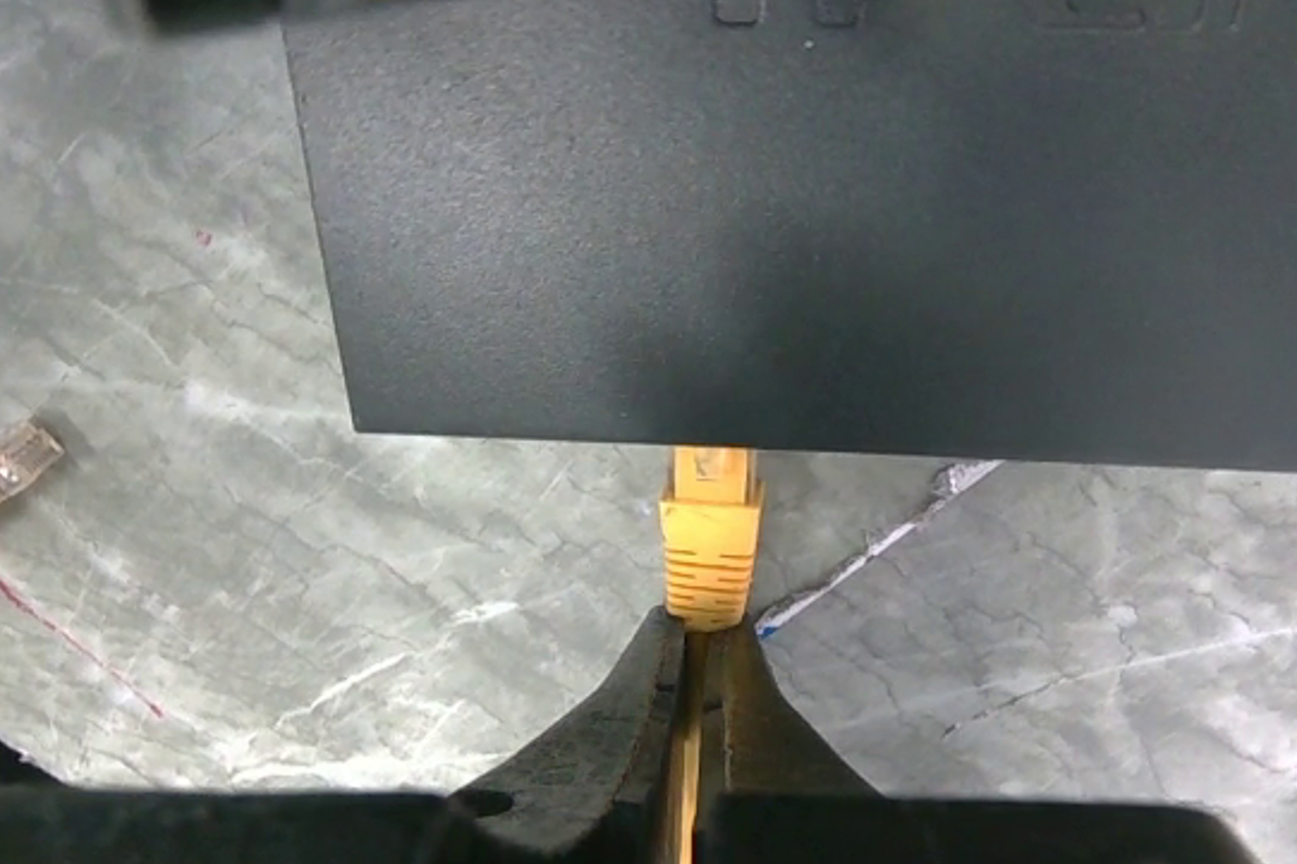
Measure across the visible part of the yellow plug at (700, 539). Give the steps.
Physical span ≈ 1.3 cm
Edges: (664, 539), (757, 539)
Span in pixels = 757 − 664 = 93 px
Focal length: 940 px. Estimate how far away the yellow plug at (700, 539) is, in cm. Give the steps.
Distance = focal length × physical span / span in pixels = 940 × 1.3 / 93 = 13.1 cm
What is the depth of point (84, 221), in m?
0.131
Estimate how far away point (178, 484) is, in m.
0.149
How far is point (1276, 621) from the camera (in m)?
0.141
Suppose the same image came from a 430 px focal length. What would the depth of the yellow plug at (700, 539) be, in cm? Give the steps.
Distance = focal length × physical span / span in pixels = 430 × 1.3 / 93 = 6.0 cm
